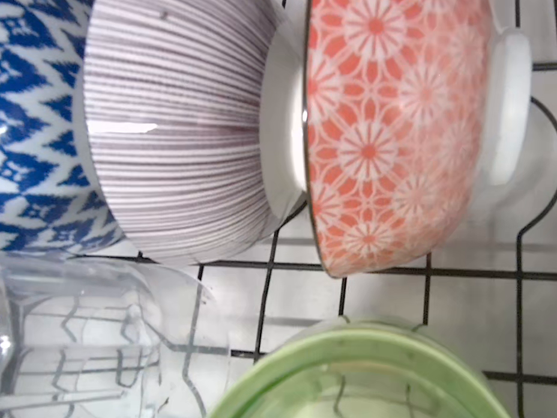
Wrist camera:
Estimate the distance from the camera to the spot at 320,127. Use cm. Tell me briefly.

Around 9.5 centimeters.

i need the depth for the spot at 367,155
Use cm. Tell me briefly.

Close to 9.6 centimeters.

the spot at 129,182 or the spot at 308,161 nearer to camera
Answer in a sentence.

The spot at 308,161 is closer to the camera.

